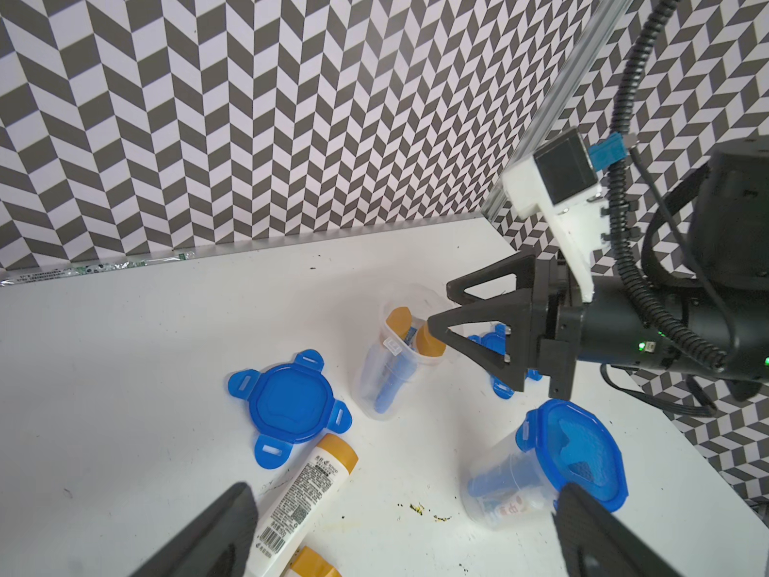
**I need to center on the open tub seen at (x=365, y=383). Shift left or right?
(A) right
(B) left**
B

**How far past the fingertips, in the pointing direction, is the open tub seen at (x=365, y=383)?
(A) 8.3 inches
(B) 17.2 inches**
A

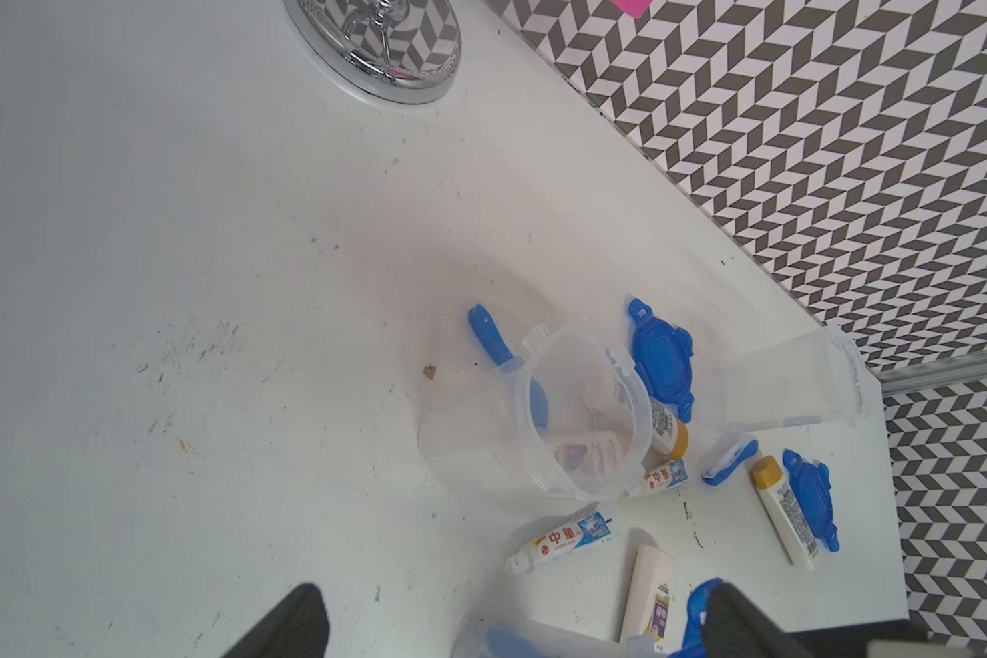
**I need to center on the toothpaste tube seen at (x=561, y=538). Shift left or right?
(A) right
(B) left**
A

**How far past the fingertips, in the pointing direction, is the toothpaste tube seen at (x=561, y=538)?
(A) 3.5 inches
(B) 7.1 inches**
B

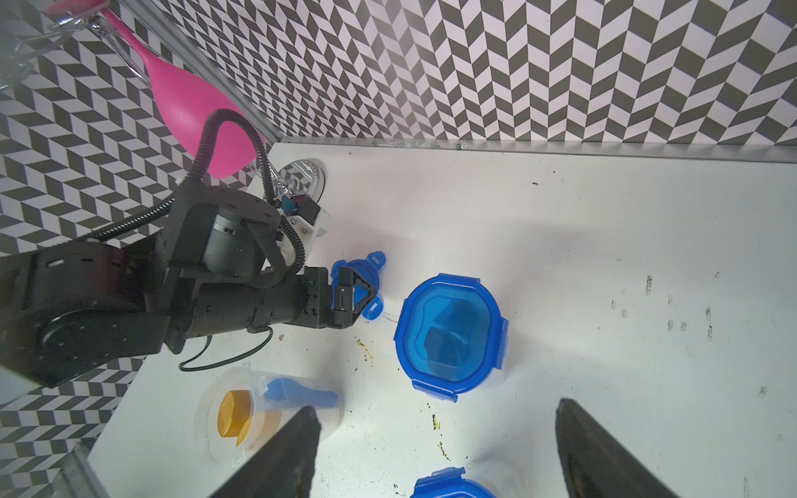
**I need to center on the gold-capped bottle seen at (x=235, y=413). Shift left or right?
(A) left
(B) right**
A

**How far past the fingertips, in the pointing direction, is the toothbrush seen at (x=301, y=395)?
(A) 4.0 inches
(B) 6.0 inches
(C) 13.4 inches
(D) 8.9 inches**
B

